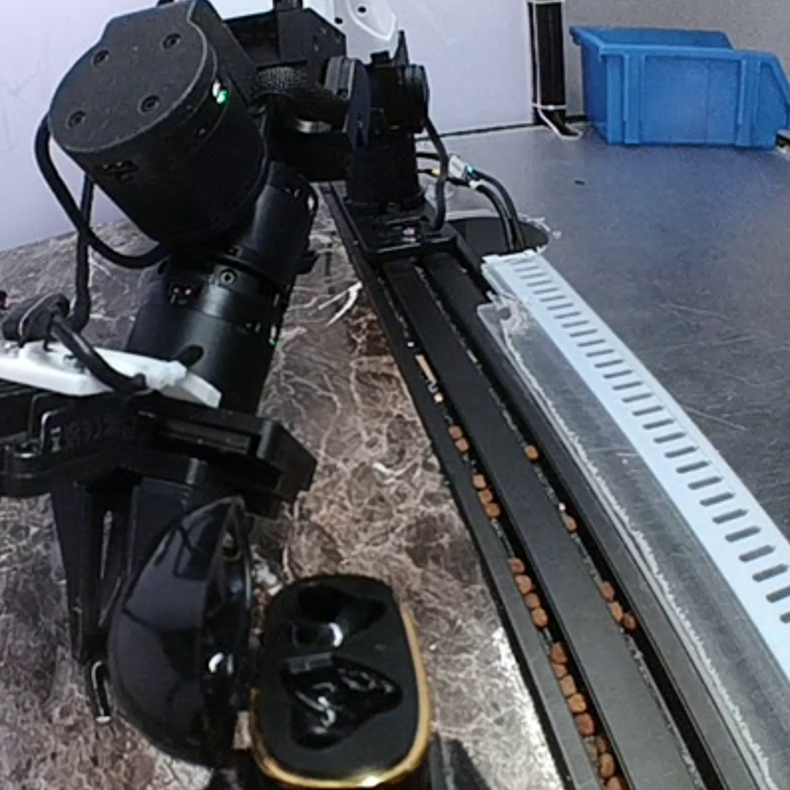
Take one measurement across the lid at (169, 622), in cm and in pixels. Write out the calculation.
Real size ≈ 1.8 cm
Opposite edges: (118, 614), (248, 635)
Apparent size = √((248 − 118)² + (635 − 614)²) = 132 px
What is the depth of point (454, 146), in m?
0.69
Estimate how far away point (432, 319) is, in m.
0.42
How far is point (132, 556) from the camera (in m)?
0.22
